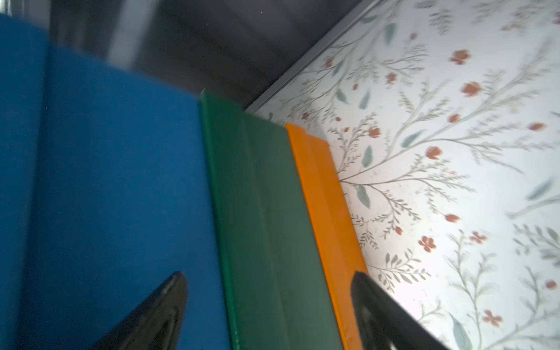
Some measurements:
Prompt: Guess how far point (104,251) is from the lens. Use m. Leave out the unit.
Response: 0.092

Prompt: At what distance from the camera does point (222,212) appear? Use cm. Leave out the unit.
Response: 13.7

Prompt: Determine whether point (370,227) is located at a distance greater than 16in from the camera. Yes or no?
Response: No.

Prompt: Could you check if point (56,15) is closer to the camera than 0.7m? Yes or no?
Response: Yes.

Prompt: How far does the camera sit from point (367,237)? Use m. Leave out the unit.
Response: 0.287

